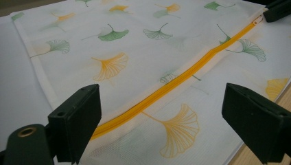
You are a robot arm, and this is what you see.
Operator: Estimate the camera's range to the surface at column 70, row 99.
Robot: ~74 mm
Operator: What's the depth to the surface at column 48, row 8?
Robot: ~353 mm
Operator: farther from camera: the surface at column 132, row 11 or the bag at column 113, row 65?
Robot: The surface at column 132, row 11
